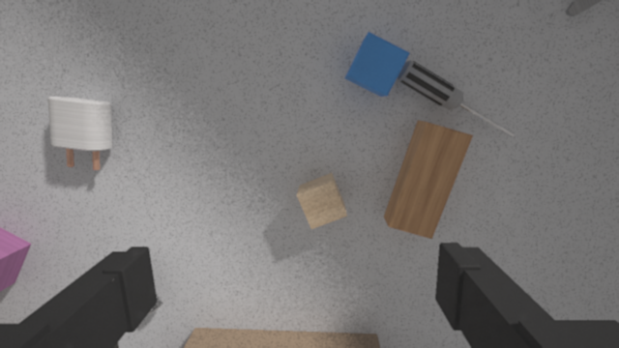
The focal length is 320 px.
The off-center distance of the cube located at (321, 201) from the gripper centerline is 1 centimetre right.
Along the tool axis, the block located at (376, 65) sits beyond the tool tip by 10 centimetres.
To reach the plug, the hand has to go left.
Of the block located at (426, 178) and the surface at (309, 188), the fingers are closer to the surface at (309, 188).
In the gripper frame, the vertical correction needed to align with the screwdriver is 7 centimetres up.
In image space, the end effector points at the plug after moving up.
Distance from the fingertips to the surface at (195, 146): 16 centimetres.
